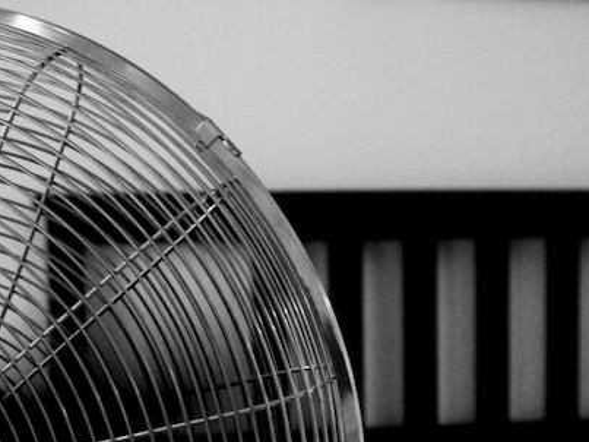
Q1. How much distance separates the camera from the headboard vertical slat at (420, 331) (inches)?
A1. 114.8in.

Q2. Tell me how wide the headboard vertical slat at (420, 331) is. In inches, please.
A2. 2.0in.

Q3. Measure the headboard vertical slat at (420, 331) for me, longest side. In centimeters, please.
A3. 29.8cm.

